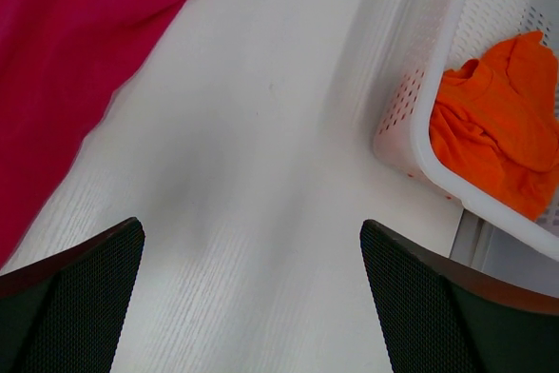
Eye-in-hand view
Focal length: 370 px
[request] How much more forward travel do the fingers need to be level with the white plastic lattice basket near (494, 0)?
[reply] I'd say 13.3 inches.
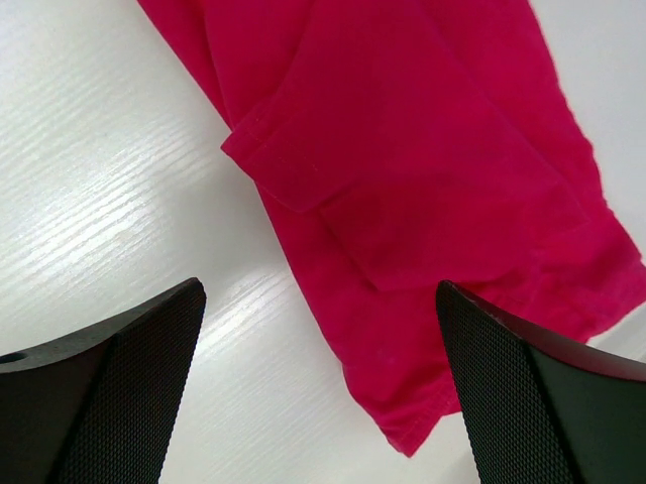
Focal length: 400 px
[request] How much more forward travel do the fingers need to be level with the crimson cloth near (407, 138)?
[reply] I'd say 3.3 inches.
